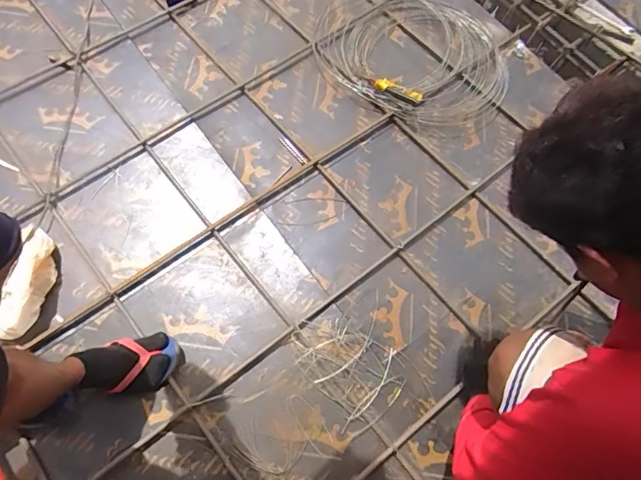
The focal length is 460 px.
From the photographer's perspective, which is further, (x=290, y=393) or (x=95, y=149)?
(x=95, y=149)

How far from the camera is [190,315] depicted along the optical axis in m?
1.02

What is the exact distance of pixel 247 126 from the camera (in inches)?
47.39

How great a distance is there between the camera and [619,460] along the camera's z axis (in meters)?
0.53

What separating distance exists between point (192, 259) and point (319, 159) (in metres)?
0.40

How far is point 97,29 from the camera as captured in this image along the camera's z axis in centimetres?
125.8

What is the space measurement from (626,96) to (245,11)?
1.14 meters

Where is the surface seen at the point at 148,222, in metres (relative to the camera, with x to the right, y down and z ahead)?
(-0.410, -0.043, 1.080)

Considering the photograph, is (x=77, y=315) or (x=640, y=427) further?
(x=77, y=315)

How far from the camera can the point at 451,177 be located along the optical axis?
1190mm

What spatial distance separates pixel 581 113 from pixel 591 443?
1.184 ft

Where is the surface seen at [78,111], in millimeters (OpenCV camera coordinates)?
(-640, -341, 1173)

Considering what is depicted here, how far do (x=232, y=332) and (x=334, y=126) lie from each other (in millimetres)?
582

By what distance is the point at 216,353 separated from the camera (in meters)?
1.00

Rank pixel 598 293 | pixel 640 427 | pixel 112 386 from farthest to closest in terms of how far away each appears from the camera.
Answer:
pixel 598 293, pixel 112 386, pixel 640 427

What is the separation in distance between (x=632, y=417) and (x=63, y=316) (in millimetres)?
999

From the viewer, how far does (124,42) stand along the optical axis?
48.89 inches

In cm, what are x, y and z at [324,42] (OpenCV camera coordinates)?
(1.1, -55.9, 129.3)

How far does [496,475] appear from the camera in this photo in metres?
0.64

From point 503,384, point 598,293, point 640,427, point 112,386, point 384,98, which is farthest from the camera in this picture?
point 384,98

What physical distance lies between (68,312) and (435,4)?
4.138 ft

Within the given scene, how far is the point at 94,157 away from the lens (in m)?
1.13

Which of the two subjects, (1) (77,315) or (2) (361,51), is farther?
(2) (361,51)
